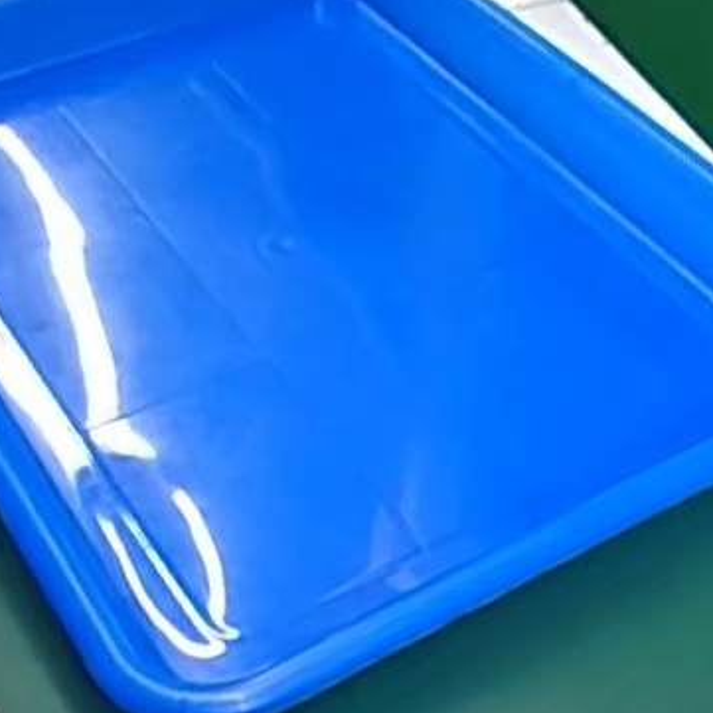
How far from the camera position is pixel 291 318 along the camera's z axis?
1.448 ft

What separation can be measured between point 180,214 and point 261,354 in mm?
75

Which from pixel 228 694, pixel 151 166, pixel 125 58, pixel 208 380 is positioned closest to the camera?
pixel 228 694

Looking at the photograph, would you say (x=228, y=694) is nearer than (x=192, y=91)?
Yes

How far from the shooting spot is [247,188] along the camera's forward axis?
0.495m

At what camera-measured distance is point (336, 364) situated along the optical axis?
436 mm

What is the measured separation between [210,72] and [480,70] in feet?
0.354

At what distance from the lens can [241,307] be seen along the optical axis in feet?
1.454

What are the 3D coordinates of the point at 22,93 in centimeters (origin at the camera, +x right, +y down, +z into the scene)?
(-12.7, -10.0, 54.3)

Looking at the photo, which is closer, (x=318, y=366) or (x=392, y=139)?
(x=318, y=366)

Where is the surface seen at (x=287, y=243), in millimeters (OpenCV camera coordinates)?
(-23, -37, 466)

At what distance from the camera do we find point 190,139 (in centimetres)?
51.8

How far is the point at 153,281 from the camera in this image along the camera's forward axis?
44.8 cm

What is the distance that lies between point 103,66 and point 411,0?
0.122m

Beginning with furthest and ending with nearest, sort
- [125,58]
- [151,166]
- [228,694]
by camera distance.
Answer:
[125,58] > [151,166] > [228,694]

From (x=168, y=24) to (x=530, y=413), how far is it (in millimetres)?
228

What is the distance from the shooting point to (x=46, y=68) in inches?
21.63

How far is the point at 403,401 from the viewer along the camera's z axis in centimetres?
43.6

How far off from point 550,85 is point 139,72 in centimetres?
16.3

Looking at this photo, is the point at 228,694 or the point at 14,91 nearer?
the point at 228,694

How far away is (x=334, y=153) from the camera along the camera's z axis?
51.1 centimetres

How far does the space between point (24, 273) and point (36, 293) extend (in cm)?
1.5

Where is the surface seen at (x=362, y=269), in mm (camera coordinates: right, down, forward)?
(2, -29, 467)
